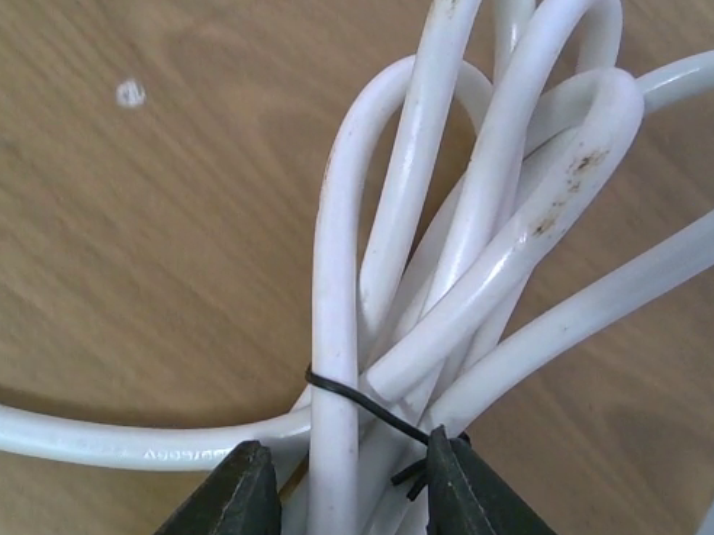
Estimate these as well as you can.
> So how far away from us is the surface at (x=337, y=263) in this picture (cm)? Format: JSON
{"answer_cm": 8.8}
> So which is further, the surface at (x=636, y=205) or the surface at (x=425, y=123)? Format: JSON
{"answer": "surface at (x=636, y=205)"}
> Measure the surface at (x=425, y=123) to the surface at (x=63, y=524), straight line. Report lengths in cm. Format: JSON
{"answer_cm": 9.2}
